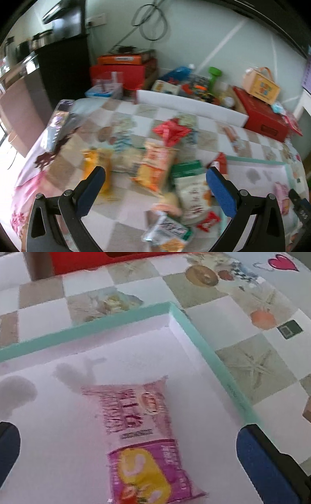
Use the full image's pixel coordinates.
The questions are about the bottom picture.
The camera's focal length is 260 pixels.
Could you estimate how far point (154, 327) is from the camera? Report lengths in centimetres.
26.3 cm
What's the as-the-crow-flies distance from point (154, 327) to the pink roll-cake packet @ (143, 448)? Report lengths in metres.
0.144 m
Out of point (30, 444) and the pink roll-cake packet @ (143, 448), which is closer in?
the pink roll-cake packet @ (143, 448)
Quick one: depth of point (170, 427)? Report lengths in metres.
0.170 m
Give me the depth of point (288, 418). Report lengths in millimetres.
209 mm
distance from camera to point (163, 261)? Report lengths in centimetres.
34.4 cm
